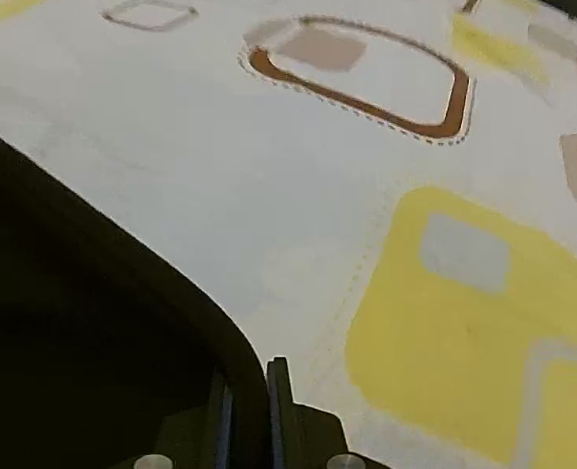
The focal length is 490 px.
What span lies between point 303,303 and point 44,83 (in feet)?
1.084

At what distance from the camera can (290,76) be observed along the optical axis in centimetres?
46.4

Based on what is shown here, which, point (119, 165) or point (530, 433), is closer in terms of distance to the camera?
point (530, 433)

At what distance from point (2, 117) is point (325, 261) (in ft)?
0.980

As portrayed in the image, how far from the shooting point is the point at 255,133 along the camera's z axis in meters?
0.382

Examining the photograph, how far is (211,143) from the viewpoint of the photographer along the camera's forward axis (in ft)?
1.185

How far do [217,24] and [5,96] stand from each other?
27.2 cm

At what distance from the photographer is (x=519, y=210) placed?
0.365 m

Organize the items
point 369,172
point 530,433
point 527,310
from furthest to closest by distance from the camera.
point 369,172
point 527,310
point 530,433

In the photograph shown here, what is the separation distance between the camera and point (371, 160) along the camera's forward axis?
0.378 metres

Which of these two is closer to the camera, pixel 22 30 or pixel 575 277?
pixel 575 277

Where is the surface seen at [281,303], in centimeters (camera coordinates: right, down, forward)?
(-0.4, 3.8, 26.4)

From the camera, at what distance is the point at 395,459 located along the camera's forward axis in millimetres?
207

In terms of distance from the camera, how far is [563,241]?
13.62 inches

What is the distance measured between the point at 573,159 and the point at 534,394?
315 mm

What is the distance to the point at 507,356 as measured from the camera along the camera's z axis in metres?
0.259

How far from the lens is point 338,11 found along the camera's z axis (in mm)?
650

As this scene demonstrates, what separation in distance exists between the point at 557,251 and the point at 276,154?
23.1 cm

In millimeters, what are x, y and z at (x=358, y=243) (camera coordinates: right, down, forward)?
(44, 6, 307)

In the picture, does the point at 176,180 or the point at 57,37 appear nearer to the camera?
the point at 176,180

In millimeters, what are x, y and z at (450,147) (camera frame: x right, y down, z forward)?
(146, -79, 416)

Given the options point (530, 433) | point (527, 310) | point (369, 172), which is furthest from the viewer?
point (369, 172)

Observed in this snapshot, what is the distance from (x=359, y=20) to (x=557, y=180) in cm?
36.5
